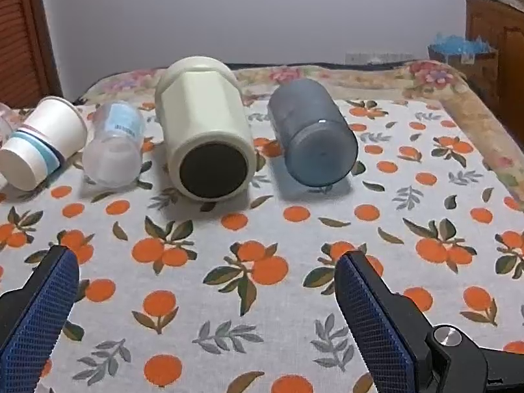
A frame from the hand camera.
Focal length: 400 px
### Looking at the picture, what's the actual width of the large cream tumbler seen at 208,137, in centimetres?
Just about 6.8 centimetres.

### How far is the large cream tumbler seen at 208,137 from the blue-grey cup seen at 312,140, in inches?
Straight line: 3.3 inches.

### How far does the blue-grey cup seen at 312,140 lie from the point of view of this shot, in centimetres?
Close to 30.8 centimetres.

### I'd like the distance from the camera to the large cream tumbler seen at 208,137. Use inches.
Roughly 11.6 inches from the viewpoint.

